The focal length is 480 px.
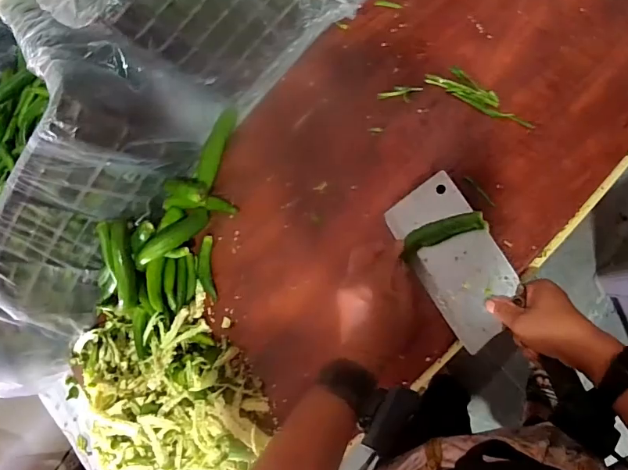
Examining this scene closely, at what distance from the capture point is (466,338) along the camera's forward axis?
472mm

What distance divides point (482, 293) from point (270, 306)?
25.2 cm

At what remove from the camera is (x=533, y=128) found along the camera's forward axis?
20.17 inches

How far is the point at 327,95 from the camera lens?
0.61 metres

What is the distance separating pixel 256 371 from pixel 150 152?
1.002 feet

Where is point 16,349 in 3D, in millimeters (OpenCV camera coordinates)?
(-429, 146, 579)

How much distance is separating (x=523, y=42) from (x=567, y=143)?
14.6 centimetres

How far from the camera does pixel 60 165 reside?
47.3cm

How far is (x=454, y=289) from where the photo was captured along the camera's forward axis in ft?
1.59

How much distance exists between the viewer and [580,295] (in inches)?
43.17

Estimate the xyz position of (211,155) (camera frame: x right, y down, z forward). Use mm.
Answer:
(-135, -107, 625)

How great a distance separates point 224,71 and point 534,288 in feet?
1.42

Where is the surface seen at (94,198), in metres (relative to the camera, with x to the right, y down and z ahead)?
(-0.270, -0.053, 0.553)

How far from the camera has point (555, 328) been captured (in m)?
0.38

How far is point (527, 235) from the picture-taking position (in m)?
0.49

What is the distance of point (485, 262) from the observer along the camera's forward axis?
476mm
